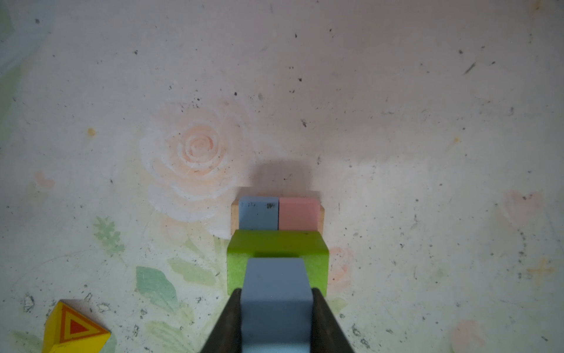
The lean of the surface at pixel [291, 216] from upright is 88°.
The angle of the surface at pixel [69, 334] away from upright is 2°.
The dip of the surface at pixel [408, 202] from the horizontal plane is 0°.
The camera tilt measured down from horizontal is 82°.
